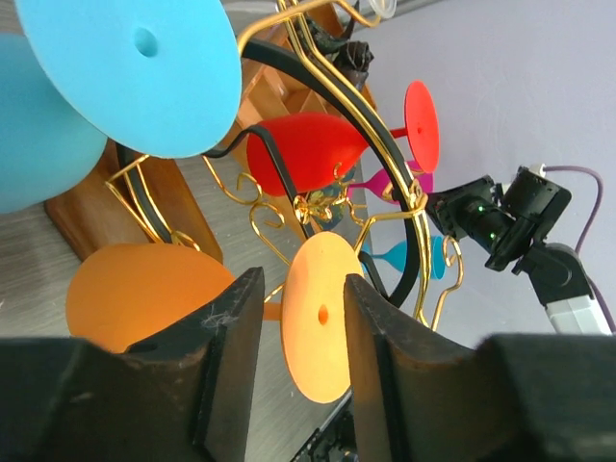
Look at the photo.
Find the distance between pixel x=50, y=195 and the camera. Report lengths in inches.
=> 7.6 in.
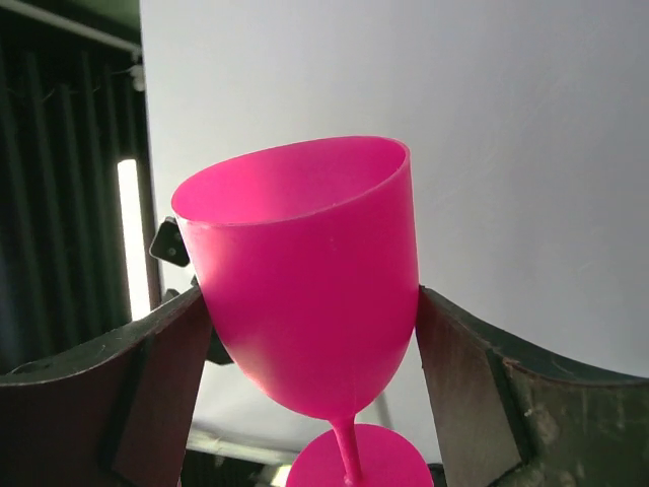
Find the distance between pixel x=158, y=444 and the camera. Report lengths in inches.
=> 3.9 in.
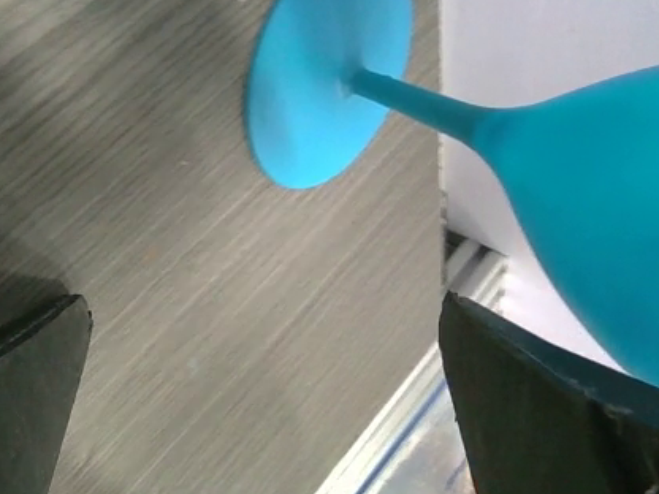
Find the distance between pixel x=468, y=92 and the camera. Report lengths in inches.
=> 13.2 in.
